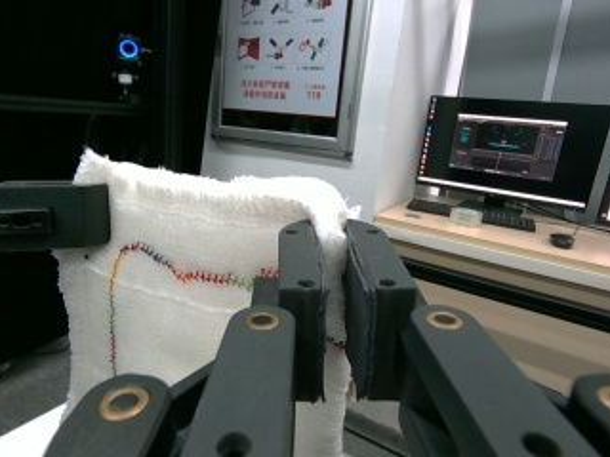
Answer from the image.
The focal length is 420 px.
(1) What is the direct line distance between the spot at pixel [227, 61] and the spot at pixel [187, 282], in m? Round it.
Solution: 1.63
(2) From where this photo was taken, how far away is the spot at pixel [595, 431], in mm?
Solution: 51
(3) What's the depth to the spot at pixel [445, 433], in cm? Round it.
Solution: 7
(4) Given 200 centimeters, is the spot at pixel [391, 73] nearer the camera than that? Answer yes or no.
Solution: yes
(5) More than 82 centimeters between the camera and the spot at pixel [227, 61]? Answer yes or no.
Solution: yes
